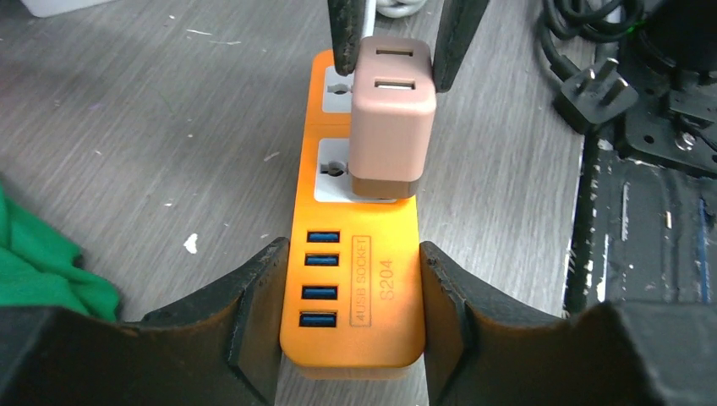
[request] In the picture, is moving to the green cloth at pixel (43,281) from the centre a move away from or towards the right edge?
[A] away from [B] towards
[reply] A
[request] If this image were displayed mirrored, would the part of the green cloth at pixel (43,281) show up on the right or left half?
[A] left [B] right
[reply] B
